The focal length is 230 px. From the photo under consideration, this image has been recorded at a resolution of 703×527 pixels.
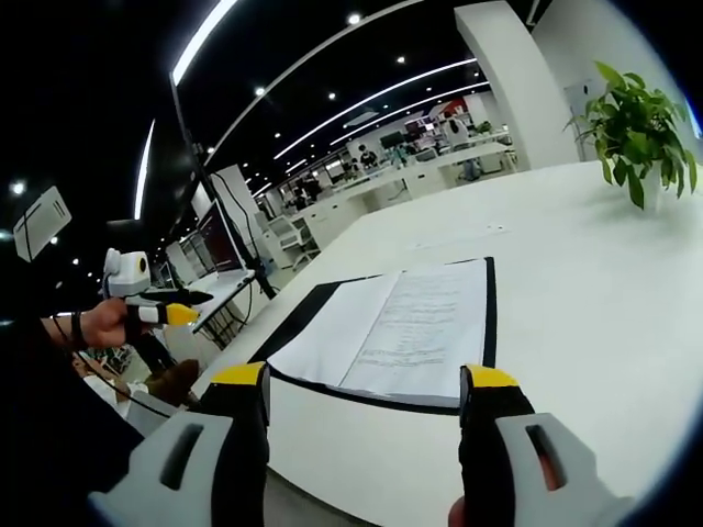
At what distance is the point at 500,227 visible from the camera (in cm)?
49.9

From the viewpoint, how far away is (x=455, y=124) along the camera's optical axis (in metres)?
3.567

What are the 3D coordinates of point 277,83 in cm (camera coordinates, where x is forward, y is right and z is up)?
(221.8, -110.1, 246.0)

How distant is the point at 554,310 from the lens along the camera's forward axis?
9.23 inches

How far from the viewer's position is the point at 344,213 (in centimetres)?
279.3

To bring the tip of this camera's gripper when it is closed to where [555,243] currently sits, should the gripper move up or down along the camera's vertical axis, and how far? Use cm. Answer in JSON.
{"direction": "up", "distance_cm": 11.3}

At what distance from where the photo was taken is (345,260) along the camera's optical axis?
30.22 inches

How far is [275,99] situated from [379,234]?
159.35 inches

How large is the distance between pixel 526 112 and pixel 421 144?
3.184m

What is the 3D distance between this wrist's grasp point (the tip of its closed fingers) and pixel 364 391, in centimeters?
17.5

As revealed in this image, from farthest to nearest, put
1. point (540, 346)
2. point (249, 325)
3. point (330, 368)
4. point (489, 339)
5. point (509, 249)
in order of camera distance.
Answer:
point (249, 325), point (509, 249), point (330, 368), point (489, 339), point (540, 346)

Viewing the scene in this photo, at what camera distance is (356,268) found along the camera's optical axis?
2.211 ft

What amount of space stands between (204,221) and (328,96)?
15.192 ft

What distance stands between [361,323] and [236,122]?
12.735 ft

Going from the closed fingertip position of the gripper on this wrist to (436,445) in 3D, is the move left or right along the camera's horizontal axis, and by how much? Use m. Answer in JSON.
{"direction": "right", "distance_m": 0.073}

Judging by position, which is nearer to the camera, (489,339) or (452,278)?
(489,339)

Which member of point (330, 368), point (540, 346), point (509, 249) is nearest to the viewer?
point (540, 346)

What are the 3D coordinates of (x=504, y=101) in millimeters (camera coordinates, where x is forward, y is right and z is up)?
(1743, 1651, 1911)

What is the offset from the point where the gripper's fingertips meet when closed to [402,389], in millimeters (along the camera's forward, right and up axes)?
(120, 46, -81)

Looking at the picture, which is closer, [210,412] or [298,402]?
[210,412]

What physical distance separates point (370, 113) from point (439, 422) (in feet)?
21.467

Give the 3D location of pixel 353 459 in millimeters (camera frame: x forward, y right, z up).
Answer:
(195, -8, -213)

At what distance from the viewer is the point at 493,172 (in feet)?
13.069

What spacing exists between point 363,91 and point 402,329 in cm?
550.6

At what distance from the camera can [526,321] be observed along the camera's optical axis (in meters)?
0.251

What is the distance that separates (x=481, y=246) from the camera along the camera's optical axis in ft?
1.528

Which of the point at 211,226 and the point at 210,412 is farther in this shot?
the point at 211,226
